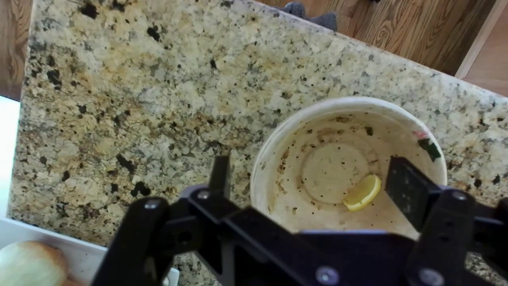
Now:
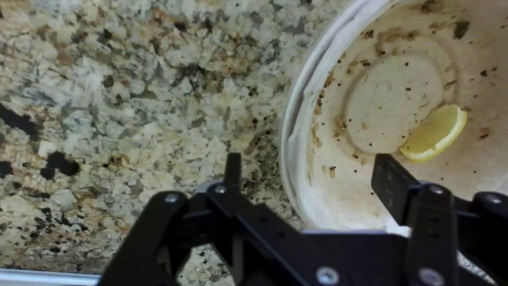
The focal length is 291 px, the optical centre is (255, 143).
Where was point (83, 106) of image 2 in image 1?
[158, 158]
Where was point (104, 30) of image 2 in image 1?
[173, 122]
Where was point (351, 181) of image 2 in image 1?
[308, 219]
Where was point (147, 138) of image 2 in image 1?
[187, 178]
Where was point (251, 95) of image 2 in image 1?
[246, 159]
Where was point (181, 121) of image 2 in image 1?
[206, 170]
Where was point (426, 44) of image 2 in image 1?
[351, 137]
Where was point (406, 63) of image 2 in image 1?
[338, 148]
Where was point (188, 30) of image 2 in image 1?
[213, 123]
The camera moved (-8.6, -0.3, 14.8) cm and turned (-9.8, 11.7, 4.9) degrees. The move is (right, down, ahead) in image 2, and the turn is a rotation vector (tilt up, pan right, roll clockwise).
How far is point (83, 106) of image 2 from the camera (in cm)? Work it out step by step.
Match in image 1: (158, 158)
Lens distortion: small
Corrected for the turn = (158, 158) rotated by (9.8, -11.7, -4.9) degrees = (85, 119)
Shift in y = 119 - 106 = 13 px
Pixels from centre = 119 - 143 = -24 px
Depth = (focal length * move down - pixels from centre * move ahead) / shift = (291 * (-0.3) - (-24) * 14.8) / 13 = (-87.3 - (-355.2)) / 13 = 267.9 / 13 = 20.6 cm
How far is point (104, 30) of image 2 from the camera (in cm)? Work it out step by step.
Match in image 1: (173, 122)
Lens distortion: small
Corrected for the turn = (173, 122) rotated by (9.8, -11.7, -4.9) degrees = (97, 77)
Shift in y = 77 - 30 = 47 px
Pixels from centre = 77 - 143 = -66 px
Depth = (focal length * move down - pixels from centre * move ahead) / shift = (291 * (-0.3) - (-66) * 14.8) / 47 = (-87.3 - (-976.8)) / 47 = 889.5 / 47 = 18.9 cm
